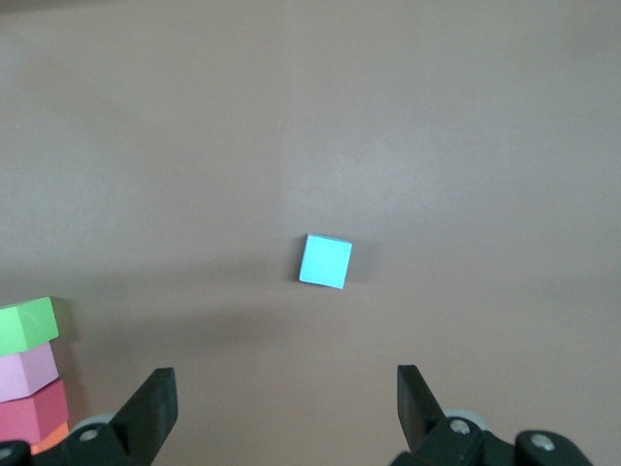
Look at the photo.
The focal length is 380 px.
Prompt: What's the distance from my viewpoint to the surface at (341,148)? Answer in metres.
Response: Approximately 0.54 meters.

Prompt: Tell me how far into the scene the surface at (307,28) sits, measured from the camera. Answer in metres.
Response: The surface at (307,28) sits about 0.53 meters away.

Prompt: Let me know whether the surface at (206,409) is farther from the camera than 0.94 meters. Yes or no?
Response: No

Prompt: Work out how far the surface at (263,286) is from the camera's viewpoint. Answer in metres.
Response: Depth: 0.55 meters.

